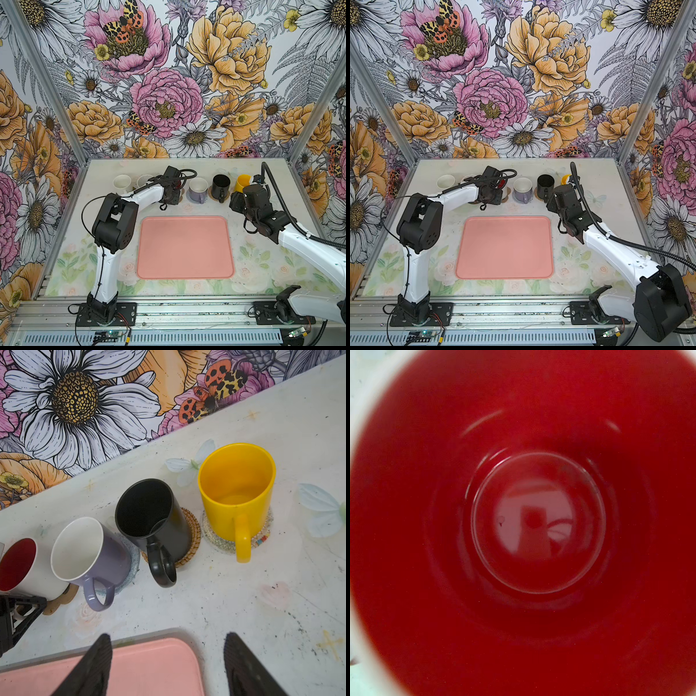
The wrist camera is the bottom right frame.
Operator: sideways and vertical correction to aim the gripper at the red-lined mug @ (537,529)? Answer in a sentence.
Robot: It needs 0.5 cm right and 3.1 cm up.
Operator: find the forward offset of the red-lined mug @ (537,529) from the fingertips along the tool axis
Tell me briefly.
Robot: About 3.6 cm along the axis.
